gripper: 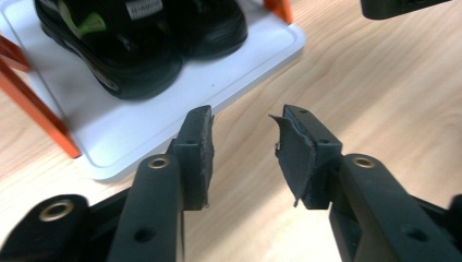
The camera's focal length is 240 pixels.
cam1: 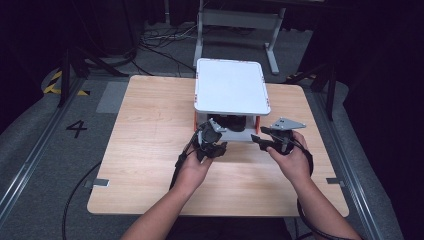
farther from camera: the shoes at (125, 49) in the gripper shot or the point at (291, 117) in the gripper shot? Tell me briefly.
The shoes at (125, 49) in the gripper shot, I'd say.
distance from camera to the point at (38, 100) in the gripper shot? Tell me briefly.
Its depth is about 17.1 cm.
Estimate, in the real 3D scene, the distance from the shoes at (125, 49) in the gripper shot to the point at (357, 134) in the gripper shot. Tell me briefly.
Close to 21.0 cm.
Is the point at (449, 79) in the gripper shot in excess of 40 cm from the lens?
no
